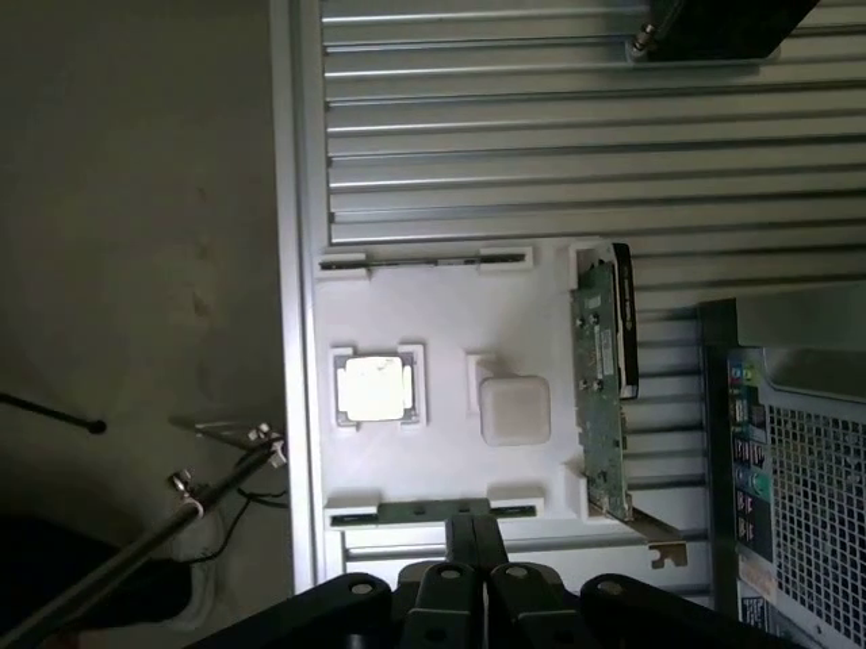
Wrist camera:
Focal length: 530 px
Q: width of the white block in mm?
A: 29 mm
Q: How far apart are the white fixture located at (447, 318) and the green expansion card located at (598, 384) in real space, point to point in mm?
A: 111 mm
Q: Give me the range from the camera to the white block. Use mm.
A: 226 mm
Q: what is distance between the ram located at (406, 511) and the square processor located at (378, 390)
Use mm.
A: 84 mm
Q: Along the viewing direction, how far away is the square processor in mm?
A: 355 mm
